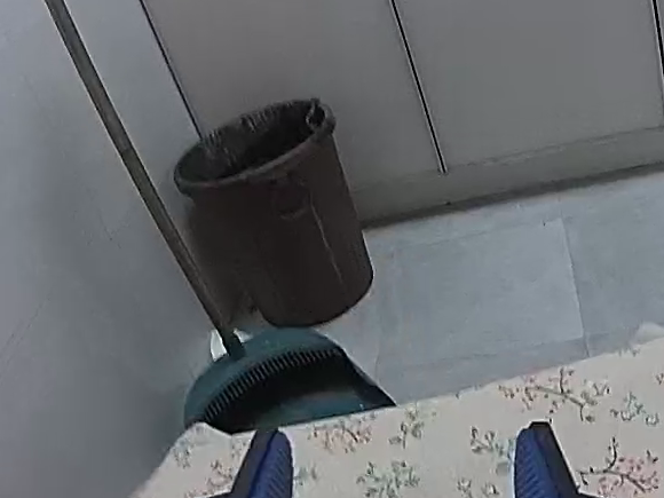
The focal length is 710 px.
### Can you estimate how wide the dark waste bin at column 266, row 183 actually is?
8.8 inches.

### Please estimate the real-world length of the dark waste bin at column 266, row 183, taking its longest visible dimension.
14.5 inches.

